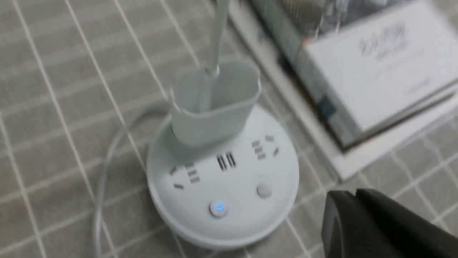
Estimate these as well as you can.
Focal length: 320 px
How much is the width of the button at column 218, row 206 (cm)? 1.6cm
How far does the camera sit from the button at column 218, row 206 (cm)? 27.6cm
